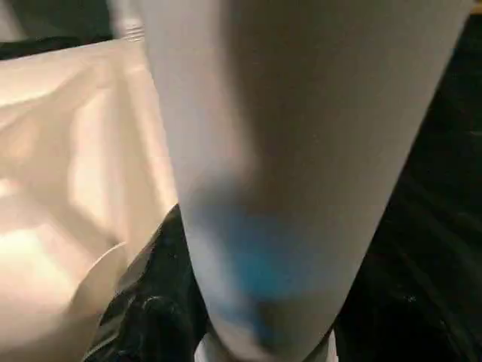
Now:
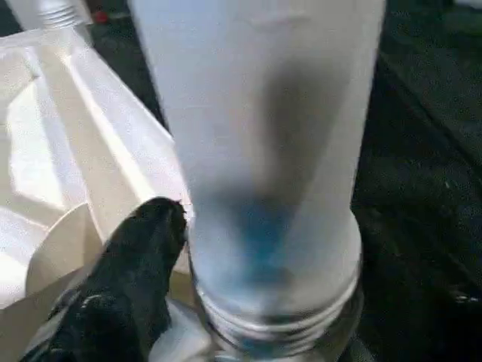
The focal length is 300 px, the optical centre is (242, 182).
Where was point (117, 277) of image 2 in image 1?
on the gripper
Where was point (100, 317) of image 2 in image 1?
on the gripper
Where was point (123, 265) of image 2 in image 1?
on the gripper
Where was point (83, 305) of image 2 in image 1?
on the gripper
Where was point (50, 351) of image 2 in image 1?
on the gripper
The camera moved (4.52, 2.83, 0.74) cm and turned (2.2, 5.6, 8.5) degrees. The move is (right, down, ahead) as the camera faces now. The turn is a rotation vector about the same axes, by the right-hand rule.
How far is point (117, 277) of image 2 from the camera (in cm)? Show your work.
Same point in image 1: it moves with the camera, so can't triangulate
Depth by eye ≈ 6.0 cm
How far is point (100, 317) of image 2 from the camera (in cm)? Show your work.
Same point in image 1: it moves with the camera, so can't triangulate
Depth by eye ≈ 5.4 cm
